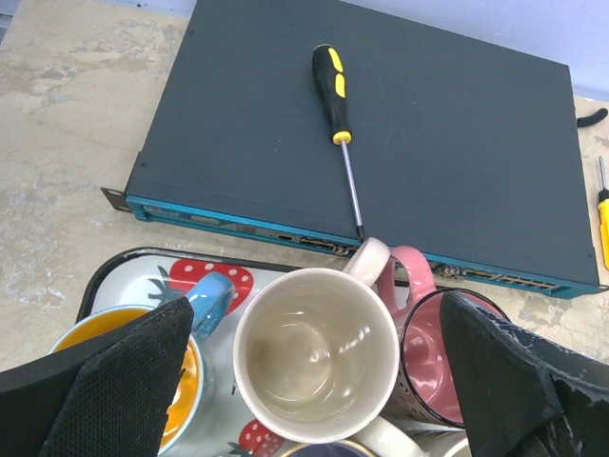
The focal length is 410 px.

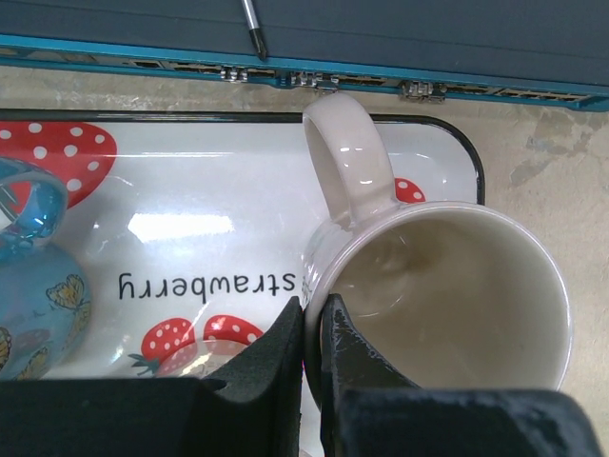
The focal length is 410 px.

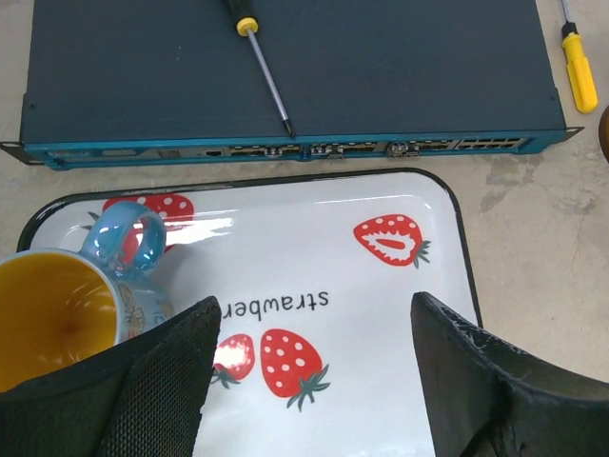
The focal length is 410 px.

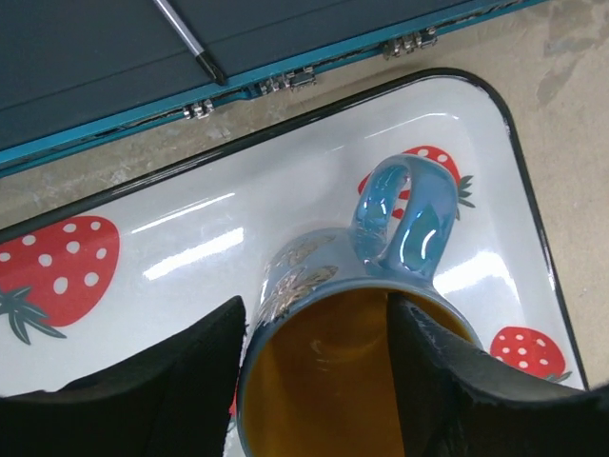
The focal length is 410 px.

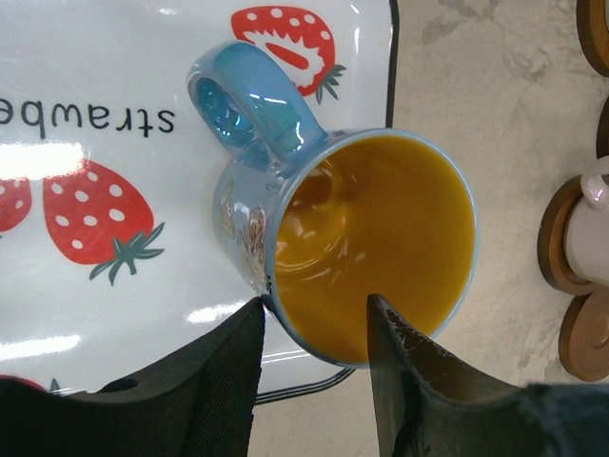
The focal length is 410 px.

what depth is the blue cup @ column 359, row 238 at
8.1 in
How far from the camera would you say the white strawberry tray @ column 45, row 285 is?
8.3 in
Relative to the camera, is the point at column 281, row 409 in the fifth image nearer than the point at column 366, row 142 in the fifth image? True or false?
false
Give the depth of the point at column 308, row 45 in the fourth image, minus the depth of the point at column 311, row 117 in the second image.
1.6 in
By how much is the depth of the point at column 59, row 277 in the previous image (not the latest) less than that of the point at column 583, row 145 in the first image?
10.1 in
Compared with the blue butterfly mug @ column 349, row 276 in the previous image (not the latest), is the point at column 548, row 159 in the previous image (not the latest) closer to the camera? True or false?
false
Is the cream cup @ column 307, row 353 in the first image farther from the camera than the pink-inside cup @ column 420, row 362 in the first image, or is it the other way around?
the cream cup
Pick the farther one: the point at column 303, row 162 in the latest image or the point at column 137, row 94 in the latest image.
the point at column 137, row 94 in the latest image
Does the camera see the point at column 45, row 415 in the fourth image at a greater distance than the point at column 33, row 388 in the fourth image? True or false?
false
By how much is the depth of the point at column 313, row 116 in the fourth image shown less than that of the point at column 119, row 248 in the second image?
1.5 in
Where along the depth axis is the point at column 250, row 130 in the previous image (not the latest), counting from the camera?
9.1 in
